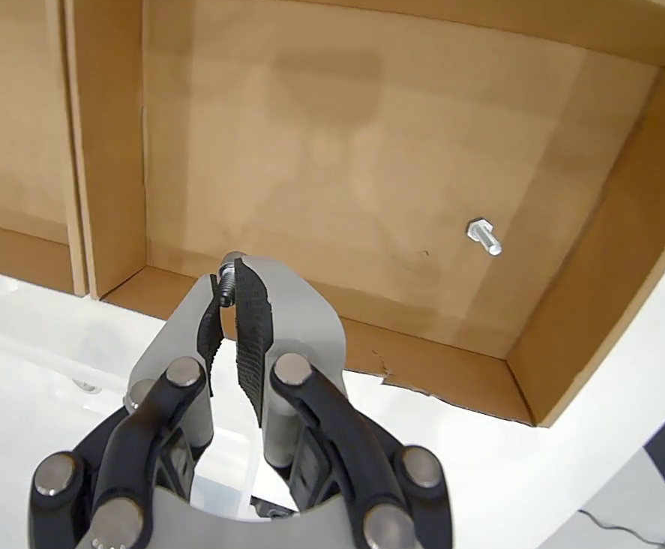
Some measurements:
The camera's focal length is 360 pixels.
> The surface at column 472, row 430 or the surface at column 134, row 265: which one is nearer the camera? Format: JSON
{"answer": "surface at column 134, row 265"}
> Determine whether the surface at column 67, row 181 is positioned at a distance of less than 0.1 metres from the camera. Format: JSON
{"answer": false}
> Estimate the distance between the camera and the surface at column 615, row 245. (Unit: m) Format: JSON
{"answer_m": 0.218}
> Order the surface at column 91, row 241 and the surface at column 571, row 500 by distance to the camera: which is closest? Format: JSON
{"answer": "surface at column 91, row 241"}
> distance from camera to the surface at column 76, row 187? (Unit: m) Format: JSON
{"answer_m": 0.201}
